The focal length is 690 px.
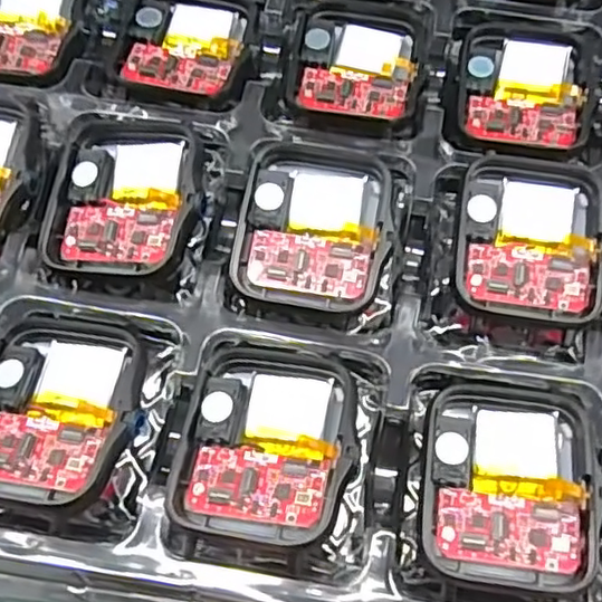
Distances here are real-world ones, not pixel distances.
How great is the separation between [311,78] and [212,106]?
29 mm

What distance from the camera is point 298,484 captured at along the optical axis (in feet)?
0.48

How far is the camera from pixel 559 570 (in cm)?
14.0

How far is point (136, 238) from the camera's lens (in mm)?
175

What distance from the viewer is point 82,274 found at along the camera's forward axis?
17.9 cm

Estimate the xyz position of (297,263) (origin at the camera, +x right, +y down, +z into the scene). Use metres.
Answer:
(-0.001, -0.010, 0.173)

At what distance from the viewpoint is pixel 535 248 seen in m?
0.17

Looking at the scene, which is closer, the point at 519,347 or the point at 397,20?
the point at 519,347

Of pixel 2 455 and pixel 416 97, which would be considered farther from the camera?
pixel 416 97

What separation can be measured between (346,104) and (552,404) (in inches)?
3.84

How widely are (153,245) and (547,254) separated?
0.10 metres

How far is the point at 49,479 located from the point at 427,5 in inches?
6.55

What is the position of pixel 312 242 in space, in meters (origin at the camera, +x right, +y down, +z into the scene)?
(0.003, -0.015, 0.175)

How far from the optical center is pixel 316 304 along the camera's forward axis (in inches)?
6.81

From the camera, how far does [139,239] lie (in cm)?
17.4

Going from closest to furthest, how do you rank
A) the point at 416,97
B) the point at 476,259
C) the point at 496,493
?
1. the point at 496,493
2. the point at 476,259
3. the point at 416,97

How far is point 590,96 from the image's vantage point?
0.19 meters

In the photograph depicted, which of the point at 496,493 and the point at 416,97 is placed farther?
the point at 416,97

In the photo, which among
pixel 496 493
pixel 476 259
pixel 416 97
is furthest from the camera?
pixel 416 97

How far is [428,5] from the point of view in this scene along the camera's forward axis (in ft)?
0.67

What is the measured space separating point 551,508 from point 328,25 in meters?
0.15

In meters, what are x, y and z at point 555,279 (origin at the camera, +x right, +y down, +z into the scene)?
(0.063, -0.005, 0.167)

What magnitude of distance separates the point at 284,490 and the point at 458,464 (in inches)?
1.53
